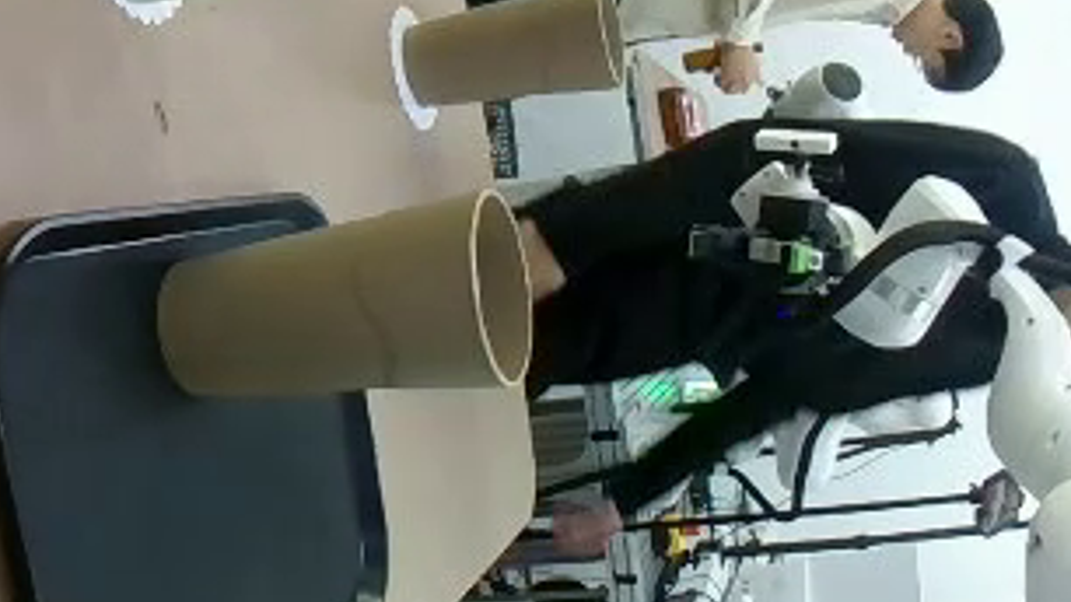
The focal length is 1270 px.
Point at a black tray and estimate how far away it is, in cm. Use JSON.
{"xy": [194, 540], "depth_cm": 59.3}
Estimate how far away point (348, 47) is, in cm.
82.9
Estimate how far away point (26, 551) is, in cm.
45.6
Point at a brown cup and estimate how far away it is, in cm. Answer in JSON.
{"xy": [404, 299], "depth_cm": 52.0}
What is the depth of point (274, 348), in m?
0.553
